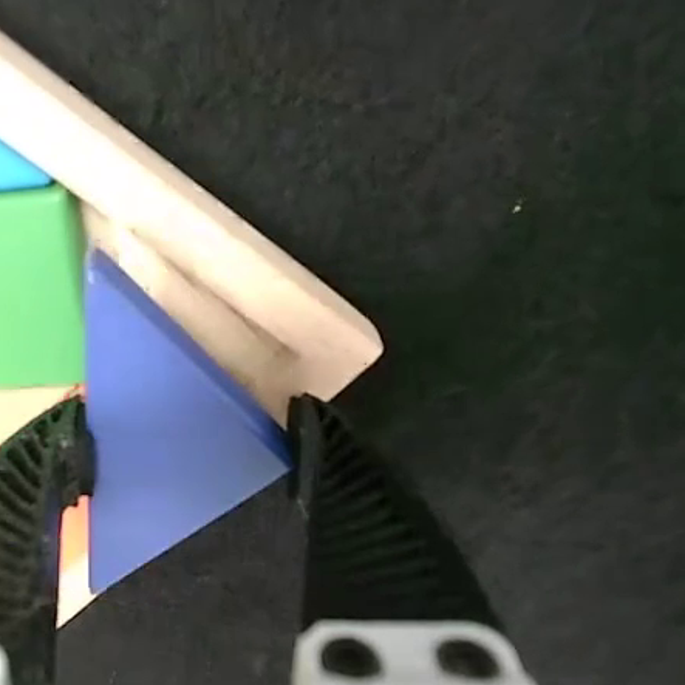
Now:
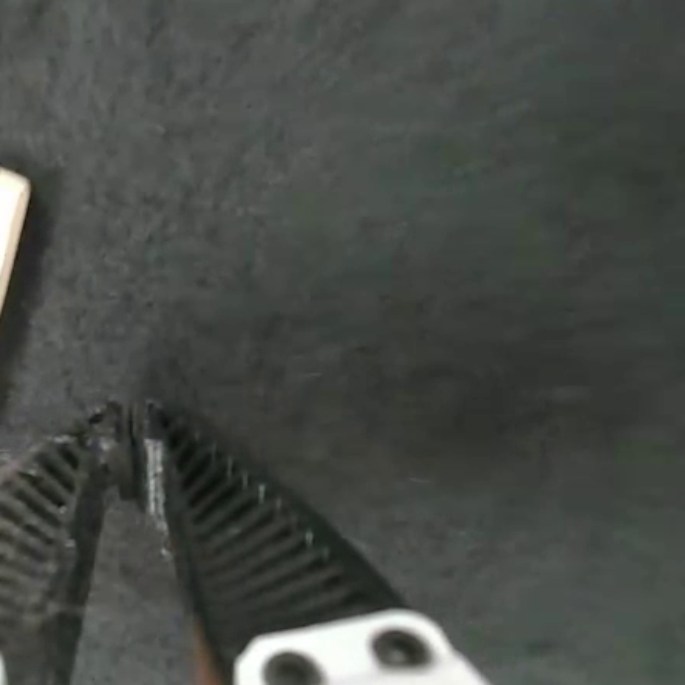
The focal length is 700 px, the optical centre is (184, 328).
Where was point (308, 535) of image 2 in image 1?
on the gripper
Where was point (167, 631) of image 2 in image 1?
[273, 646]
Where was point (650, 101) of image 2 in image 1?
out of view
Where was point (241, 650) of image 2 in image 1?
on the gripper
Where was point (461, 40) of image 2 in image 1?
out of view
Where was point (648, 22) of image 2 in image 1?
out of view
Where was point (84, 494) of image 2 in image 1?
on the gripper
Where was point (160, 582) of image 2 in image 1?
[290, 613]
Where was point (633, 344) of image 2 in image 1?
out of view
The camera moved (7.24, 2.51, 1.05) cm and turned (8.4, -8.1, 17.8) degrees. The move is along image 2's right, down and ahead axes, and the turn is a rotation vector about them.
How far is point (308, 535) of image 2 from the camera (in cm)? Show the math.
In image 1: it moves with the camera, so can't triangulate
Depth ≈ 9.5 cm
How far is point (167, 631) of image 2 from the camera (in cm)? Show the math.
In image 1: (273, 646)
Lens distortion: small
Without the rotation = (273, 646) rotated by (-8.4, 8.1, -17.8) degrees = (509, 729)
Disparity in x = 509 − 167 = 342 px
Pixels from centre = 509 − 184 = 325 px
Depth = (focal length × move right − pixels from centre × move ahead) ÷ disparity = (700 × 7.24 − 325 × 1.05) ÷ 342 = (5068 − 341.25) ÷ 342 = 4726.75 ÷ 342 = 13.8 cm
